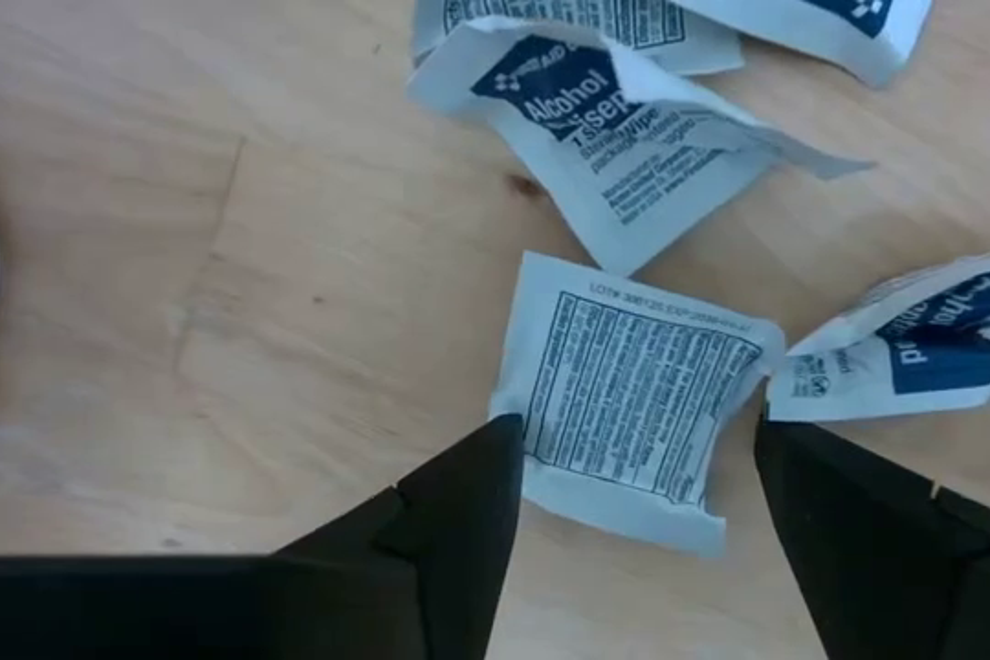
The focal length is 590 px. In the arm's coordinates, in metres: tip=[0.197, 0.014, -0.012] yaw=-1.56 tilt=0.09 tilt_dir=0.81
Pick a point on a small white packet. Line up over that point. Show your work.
Small white packet: pixel (692, 44)
Spot straight below the gripper: (637, 434)
Offset right in the picture: about 0.006 m
Offset up in the picture: about 0.065 m
Picture right, in the arm's axes = (cos(yaw), sin(yaw)) = (cos(-1.56), sin(-1.56)) = (0.011, -1.000)
Picture up, in the arm's axes = (-sin(yaw), cos(yaw)) = (1.000, 0.011)
Move = offset right * picture right + offset up * picture up = 0.006 * (0.011, -1.000) + 0.065 * (1.000, 0.011) = (0.065, -0.005) m
Target = tip + move = (0.197, 0.014) + (0.065, -0.005) = (0.262, 0.009) m
Length of the move = sqrt(0.065^2 + (-0.005)^2) = 0.065 m
Lined up to begin with (within 0.02 m)? 0.065 >= 0.02, so no
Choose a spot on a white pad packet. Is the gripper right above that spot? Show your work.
White pad packet: pixel (919, 354)
Spot straight below the gripper: (637, 434)
Offset right in the picture: about 0.045 m
Offset up in the picture: about 0.019 m
Picture right, in the arm's axes = (cos(yaw), sin(yaw)) = (cos(-1.56), sin(-1.56)) = (0.011, -1.000)
Picture up, in the arm's axes = (-sin(yaw), cos(yaw)) = (1.000, 0.011)
Move = offset right * picture right + offset up * picture up = 0.045 * (0.011, -1.000) + 0.019 * (1.000, 0.011) = (0.019, -0.045) m
Target = tip + move = (0.197, 0.014) + (0.019, -0.045) = (0.216, -0.031) m
Length of the move = sqrt(0.019^2 + (-0.045)^2) = 0.049 m
Lined up (within 0.02 m)? 0.049 >= 0.02, so no
